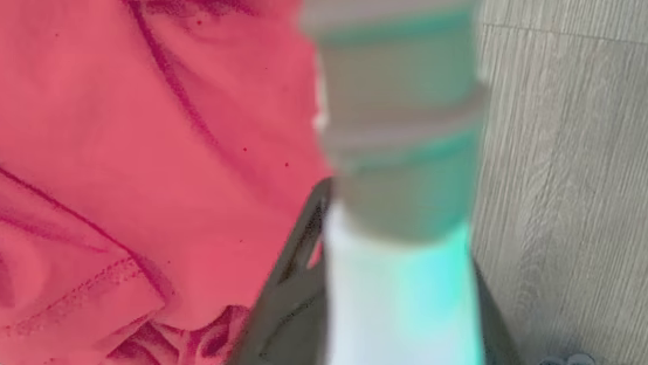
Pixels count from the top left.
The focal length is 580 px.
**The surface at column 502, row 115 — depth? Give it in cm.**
38.2 cm

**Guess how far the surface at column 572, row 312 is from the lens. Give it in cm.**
42.5 cm

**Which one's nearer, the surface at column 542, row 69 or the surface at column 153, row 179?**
the surface at column 153, row 179

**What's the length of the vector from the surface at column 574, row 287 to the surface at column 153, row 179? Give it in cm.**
34.0 cm

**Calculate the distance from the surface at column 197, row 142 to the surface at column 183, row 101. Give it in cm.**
1.3 cm

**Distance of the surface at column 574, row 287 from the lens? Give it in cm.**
41.6 cm

